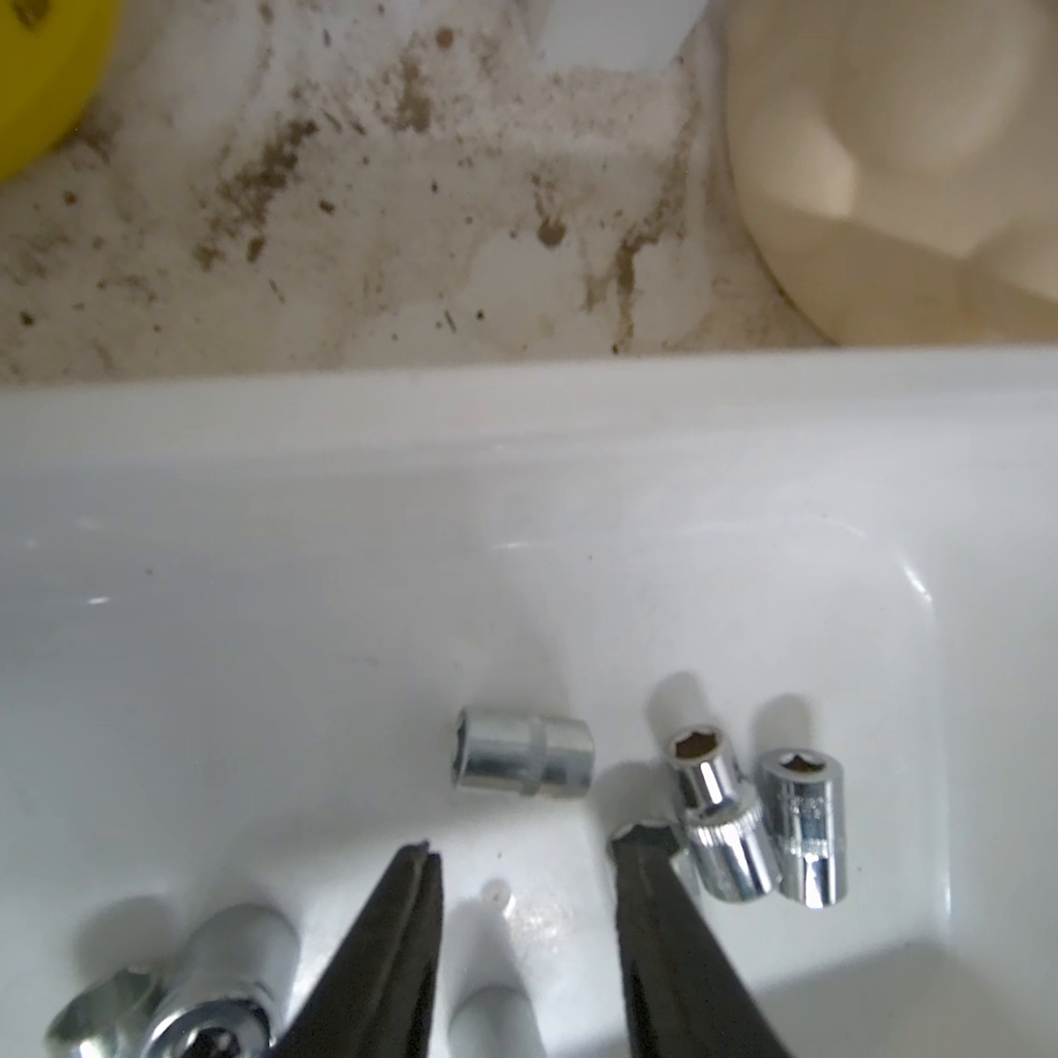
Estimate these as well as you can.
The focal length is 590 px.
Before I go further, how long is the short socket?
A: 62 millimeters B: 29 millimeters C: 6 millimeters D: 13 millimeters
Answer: B
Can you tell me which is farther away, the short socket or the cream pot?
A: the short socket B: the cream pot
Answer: A
